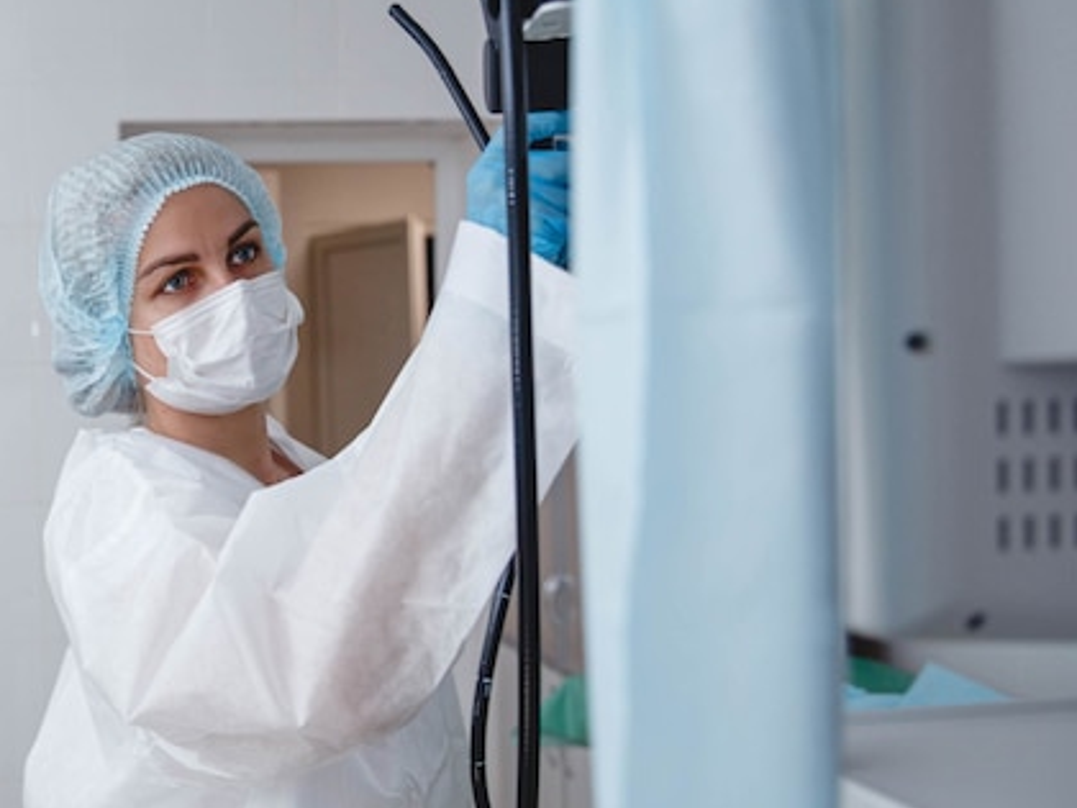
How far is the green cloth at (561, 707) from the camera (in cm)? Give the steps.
Edge pixels: (567, 676), (567, 745)
Physical size: about 11.3 cm
Size in the image = 745 - 676 = 69 px
Focal length: about 1430 px
Distance from the camera = focal length * physical size / size in the image = 1430 * 11.3 / 69 = 234.2 cm
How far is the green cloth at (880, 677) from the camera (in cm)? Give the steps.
Edge pixels: (848, 665), (913, 682)
Physical size: about 8.7 cm
Size in the image = sqrt((913 - 848)^2 + (682 - 665)^2) = 67 px
Distance from the camera = focal length * physical size / size in the image = 1430 * 8.7 / 67 = 185.7 cm
